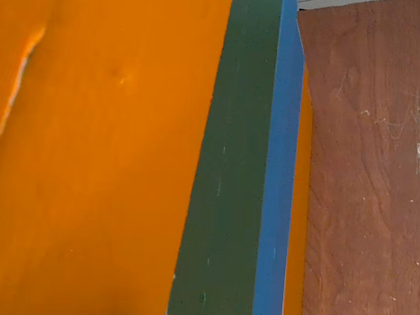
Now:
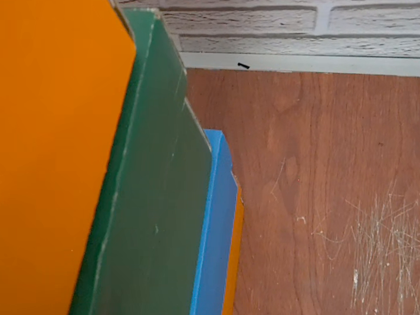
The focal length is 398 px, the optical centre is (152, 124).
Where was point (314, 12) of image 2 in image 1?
out of view
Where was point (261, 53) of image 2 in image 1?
out of view
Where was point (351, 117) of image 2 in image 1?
[404, 30]
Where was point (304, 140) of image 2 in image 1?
[363, 53]
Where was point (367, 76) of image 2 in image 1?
out of view
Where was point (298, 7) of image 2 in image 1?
out of view
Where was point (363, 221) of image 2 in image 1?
out of view
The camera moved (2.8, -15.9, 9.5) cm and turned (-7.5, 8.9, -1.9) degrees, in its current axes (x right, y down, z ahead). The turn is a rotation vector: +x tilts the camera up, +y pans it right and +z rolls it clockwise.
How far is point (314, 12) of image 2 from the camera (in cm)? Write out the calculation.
Same point in image 1: out of view, so can't triangulate
Depth by eye ≈ 41.2 cm
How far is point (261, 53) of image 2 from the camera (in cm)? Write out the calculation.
Same point in image 1: out of view, so can't triangulate
Depth by eye ≈ 48.1 cm
